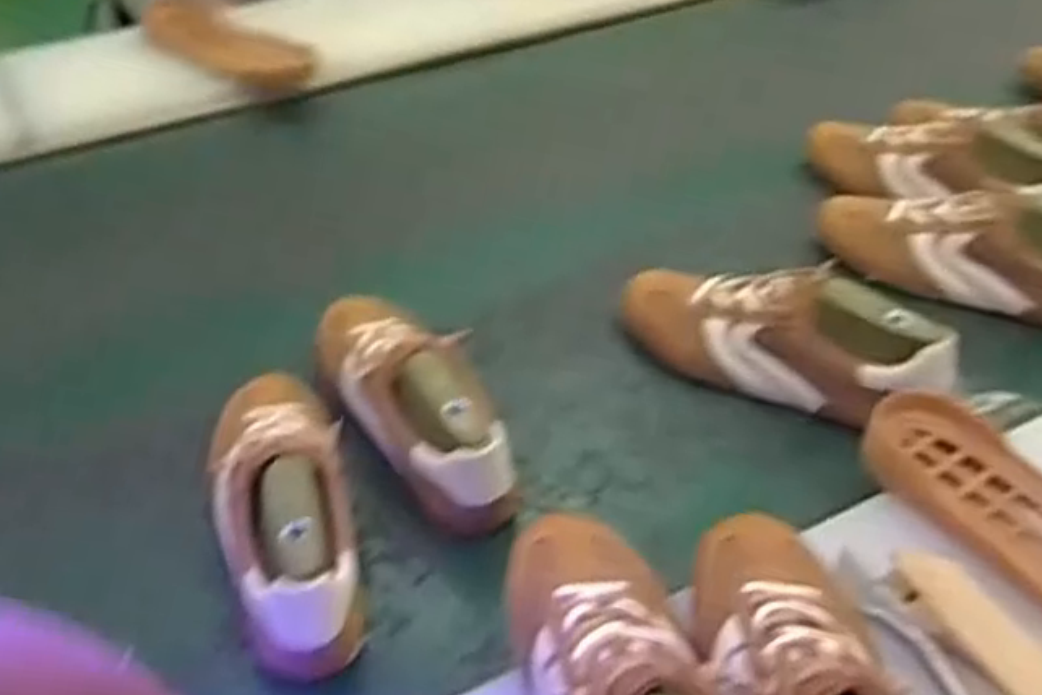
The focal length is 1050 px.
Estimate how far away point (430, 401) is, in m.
0.757
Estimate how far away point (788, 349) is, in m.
0.796
